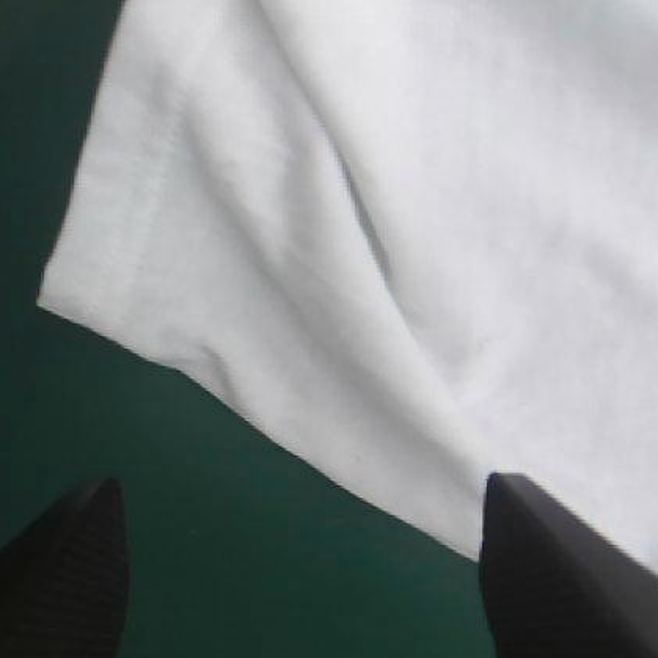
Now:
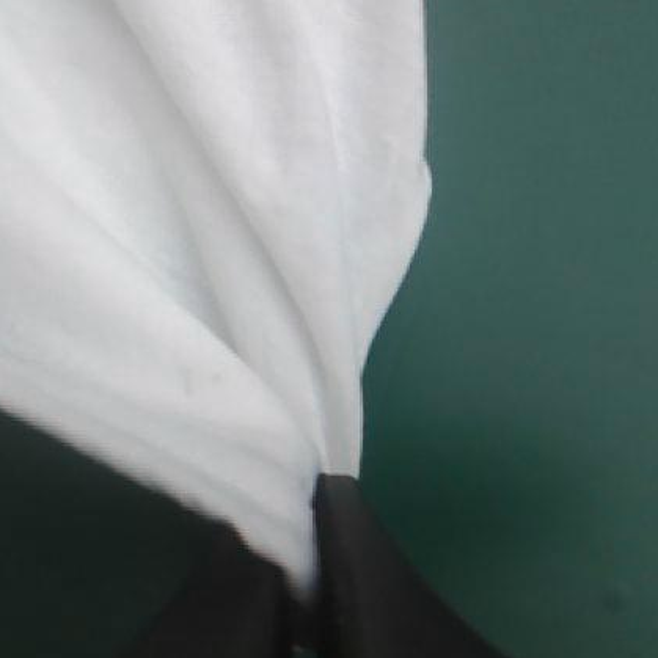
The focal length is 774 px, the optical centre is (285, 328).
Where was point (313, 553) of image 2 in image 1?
on the gripper
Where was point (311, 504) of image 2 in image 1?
on the gripper
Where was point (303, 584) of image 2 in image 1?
on the gripper
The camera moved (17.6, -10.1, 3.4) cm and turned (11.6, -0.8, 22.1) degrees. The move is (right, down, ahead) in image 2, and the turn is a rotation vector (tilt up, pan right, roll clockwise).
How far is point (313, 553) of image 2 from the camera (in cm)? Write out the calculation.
Same point in image 1: it moves with the camera, so can't triangulate
Depth by eye ≈ 10.4 cm
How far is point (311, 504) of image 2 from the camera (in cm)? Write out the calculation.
Same point in image 1: it moves with the camera, so can't triangulate
Depth by eye ≈ 10.7 cm
